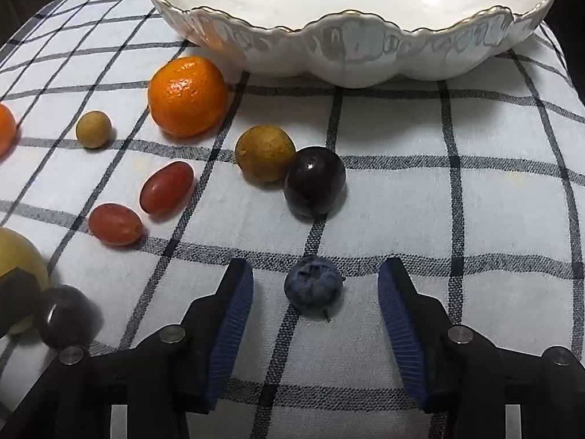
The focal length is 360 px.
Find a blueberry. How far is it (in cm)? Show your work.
Location: (313, 284)
Edge pixels: (292, 305), (334, 264)
Apparent size = √((334 − 292)² + (305 − 264)²) = 59 px
Real size ≈ 2.1 cm
Depth = focal length × real size ÷ apparent size = 360 × 2.1 ÷ 59 = 12.8 cm
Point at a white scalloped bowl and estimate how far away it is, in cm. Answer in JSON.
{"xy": [368, 58], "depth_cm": 14.4}
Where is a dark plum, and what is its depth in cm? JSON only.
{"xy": [313, 181], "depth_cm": 14.2}
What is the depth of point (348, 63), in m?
0.149
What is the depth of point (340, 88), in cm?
20.3
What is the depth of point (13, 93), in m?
0.230
